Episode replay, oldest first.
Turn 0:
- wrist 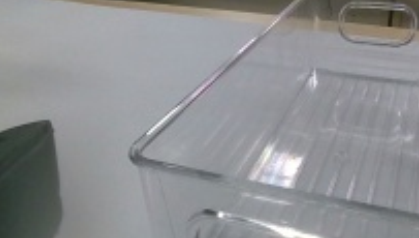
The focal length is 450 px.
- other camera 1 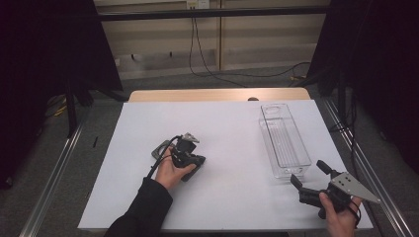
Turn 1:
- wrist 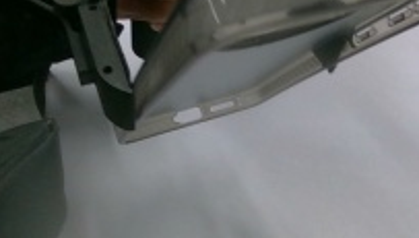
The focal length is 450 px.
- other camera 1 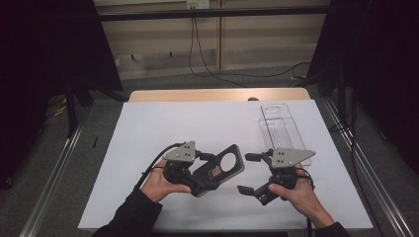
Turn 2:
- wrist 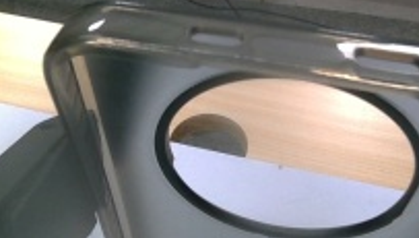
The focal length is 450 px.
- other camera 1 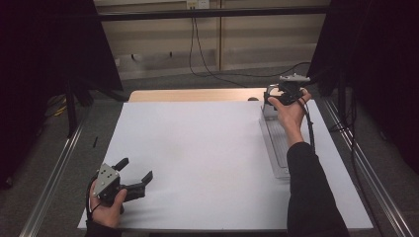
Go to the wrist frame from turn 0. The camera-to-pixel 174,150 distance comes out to 17.5 centimetres.
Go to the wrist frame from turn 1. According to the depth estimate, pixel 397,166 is 28.0 centimetres from the camera.
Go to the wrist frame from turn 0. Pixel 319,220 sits 12.8 centimetres from the camera.
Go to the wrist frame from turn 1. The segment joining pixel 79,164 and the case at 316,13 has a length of 27.2 centimetres.
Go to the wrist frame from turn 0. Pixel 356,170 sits 25.1 centimetres from the camera.
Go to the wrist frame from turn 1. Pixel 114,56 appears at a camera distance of 14.3 centimetres.
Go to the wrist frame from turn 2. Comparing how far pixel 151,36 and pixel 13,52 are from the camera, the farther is pixel 13,52.
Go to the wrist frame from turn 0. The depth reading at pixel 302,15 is 31.0 centimetres.
